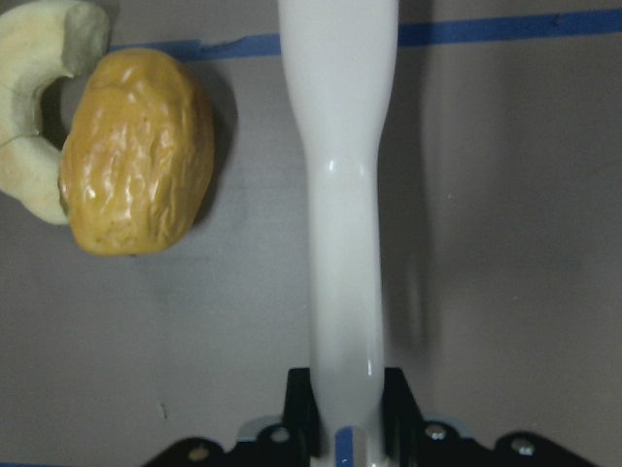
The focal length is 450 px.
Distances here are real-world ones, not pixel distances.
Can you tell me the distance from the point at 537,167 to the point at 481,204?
0.03 m

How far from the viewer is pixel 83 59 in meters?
0.20

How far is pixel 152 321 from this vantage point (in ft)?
0.80

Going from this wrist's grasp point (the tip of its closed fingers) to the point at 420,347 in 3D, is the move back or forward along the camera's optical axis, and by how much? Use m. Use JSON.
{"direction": "forward", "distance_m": 0.071}

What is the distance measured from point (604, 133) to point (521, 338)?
10.4 cm

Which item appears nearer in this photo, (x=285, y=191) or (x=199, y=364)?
(x=285, y=191)

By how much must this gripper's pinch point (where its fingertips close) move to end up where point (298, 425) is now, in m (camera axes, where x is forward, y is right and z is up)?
(-0.041, -0.016, 0.007)

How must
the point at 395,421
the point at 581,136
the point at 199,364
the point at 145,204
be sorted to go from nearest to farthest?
1. the point at 395,421
2. the point at 145,204
3. the point at 581,136
4. the point at 199,364

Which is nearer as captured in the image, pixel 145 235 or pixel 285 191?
pixel 145 235

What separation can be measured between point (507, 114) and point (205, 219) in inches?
6.05

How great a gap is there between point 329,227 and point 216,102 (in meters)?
0.11

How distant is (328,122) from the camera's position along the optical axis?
0.477ft

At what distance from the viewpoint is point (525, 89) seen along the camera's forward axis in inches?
8.04

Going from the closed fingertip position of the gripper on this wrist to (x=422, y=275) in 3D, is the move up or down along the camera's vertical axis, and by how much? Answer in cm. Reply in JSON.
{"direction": "up", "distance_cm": 3.7}

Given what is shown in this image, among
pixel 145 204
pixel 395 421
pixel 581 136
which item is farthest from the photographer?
pixel 581 136

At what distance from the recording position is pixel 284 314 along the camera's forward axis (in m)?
0.23

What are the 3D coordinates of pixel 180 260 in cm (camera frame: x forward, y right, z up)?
(23.6, -6.9, -1.3)

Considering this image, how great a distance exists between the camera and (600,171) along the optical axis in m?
0.21

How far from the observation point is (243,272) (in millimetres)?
234

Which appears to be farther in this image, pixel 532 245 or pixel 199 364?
pixel 199 364

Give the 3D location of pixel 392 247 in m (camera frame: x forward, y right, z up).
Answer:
(0.223, 0.039, -0.006)

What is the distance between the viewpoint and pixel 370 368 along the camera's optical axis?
0.457ft

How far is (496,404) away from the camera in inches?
9.14

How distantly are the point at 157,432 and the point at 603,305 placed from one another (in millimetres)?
244

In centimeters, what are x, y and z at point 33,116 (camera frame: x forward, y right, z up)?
(20.5, -12.7, 5.4)

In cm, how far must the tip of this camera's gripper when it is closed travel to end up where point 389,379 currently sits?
2.1

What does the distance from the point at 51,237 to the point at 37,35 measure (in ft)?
0.34
